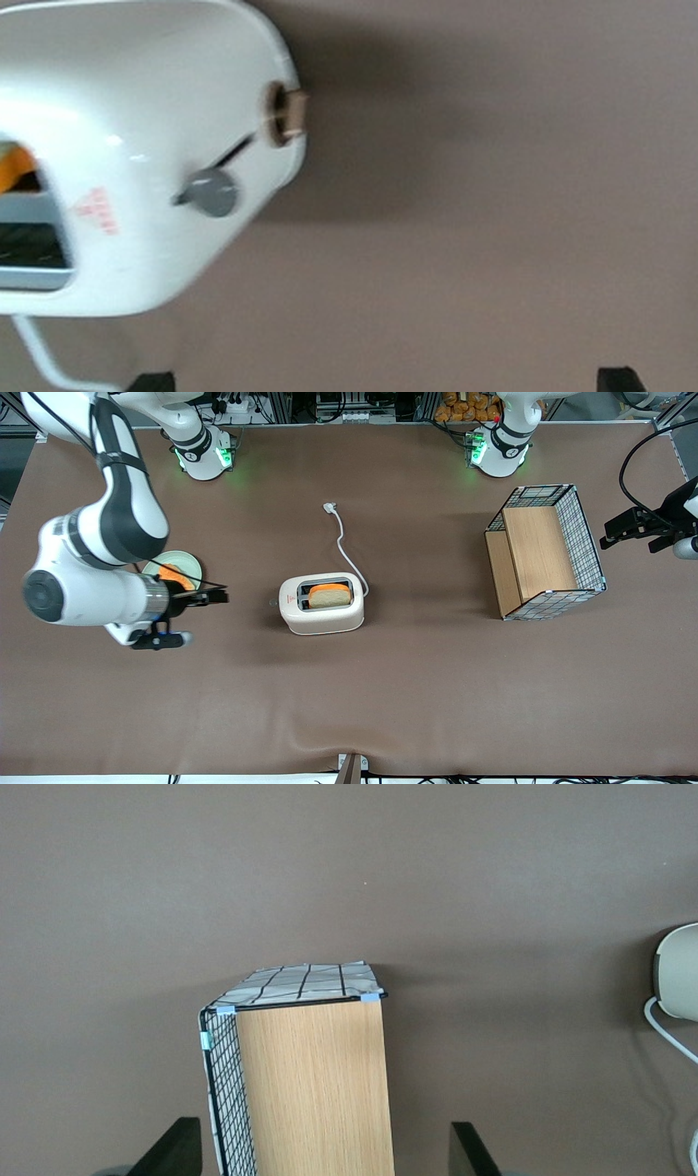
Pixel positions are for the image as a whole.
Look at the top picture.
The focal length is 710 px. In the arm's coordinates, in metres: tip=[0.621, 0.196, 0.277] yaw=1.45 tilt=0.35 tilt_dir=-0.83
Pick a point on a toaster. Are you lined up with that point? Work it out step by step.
Toaster: pixel (116, 99)
Spot straight below the gripper: (536, 27)
Offset right in the image ≈ -0.168 m
Offset up in the image ≈ 0.000 m
Image right, in the arm's axes = (cos(yaw), sin(yaw)) = (cos(1.45), sin(1.45)) = (0.121, 0.993)
Image up, in the arm's axes = (-sin(yaw), cos(yaw)) = (-0.993, 0.121)
Move = offset right · image right + offset up · image up = -0.168 · (0.121, 0.993) + 0.000 · (-0.993, 0.121) = (-0.020, -0.167) m
Goal = tip + move = (0.621, 0.196) + (-0.020, -0.167) = (0.601, 0.029) m
Length of the move = √((-0.020)² + (-0.167)²) = 0.168 m
Lined up (within 0.02 m)? 0.168 ≥ 0.02, so no
